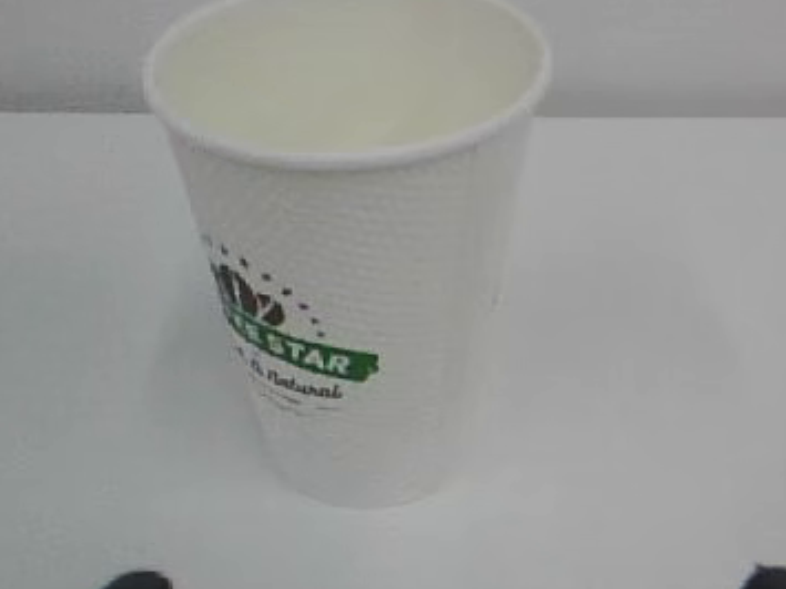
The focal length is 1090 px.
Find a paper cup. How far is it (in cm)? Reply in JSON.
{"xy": [348, 238], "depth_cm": 22.0}
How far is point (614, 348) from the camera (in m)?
0.339
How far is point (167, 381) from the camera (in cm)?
32.6
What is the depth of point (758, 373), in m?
0.330
